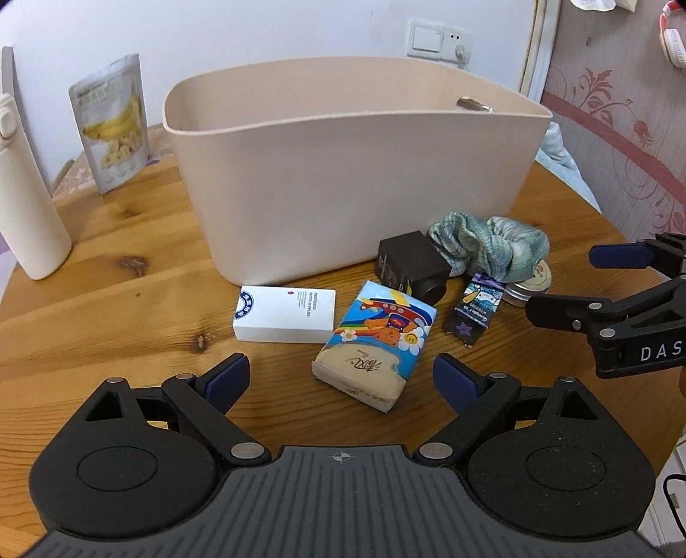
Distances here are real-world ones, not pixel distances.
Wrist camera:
Measured point to point, pixel column 473, row 248 and pixel column 464, row 235 are 1.5 cm apart.
Pixel column 233, row 40 sits 41.7 cm from the camera.
The distance from the camera to pixel column 423, row 187 comes out to 18.7 cm.
